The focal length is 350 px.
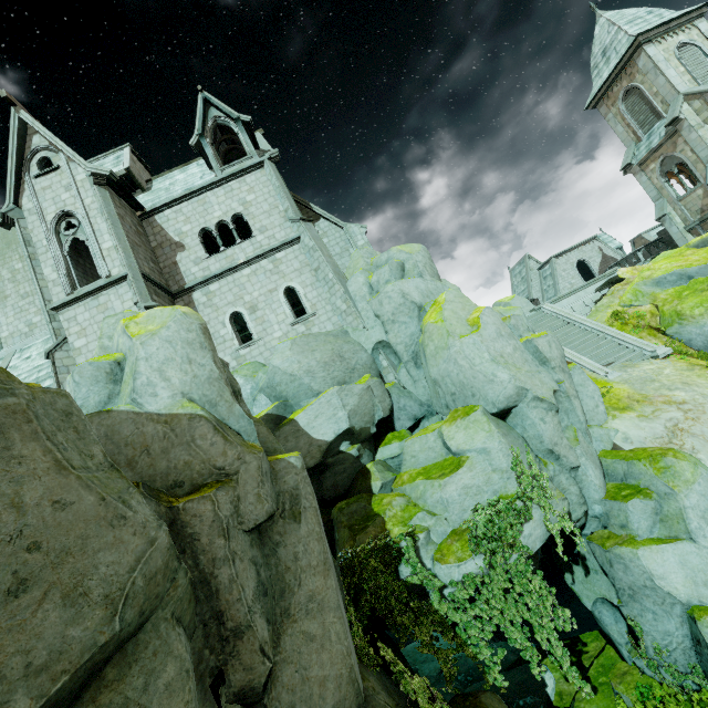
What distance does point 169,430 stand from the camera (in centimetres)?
624

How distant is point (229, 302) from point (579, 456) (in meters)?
16.8

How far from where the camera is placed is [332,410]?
1302cm

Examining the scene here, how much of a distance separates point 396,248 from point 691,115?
23235 millimetres

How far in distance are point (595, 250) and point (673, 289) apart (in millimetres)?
28600

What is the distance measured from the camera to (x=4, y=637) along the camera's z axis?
2.81 meters

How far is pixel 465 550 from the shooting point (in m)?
9.27

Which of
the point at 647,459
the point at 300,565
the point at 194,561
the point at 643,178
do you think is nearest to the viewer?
the point at 194,561

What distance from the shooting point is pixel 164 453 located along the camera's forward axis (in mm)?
6094

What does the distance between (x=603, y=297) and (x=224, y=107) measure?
84.8 feet

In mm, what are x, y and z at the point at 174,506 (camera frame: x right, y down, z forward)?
(-2728, 2308, 5371)

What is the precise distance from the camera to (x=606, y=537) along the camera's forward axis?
11375 mm

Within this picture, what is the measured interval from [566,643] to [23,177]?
32.4 meters

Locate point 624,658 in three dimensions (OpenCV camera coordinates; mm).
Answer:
(9139, 10298, 11961)

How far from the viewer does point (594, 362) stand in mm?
16938

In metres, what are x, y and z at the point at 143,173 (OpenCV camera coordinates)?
(-15.12, -12.97, 25.39)

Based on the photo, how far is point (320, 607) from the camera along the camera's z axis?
6.46 meters

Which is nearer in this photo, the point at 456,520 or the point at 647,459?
the point at 456,520

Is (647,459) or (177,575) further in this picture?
(647,459)

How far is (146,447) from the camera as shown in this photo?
6105mm

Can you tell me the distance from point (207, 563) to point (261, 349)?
535 inches

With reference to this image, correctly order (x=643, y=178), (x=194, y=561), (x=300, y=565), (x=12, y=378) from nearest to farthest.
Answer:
(x=12, y=378), (x=194, y=561), (x=300, y=565), (x=643, y=178)

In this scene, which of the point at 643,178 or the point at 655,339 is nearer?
the point at 655,339
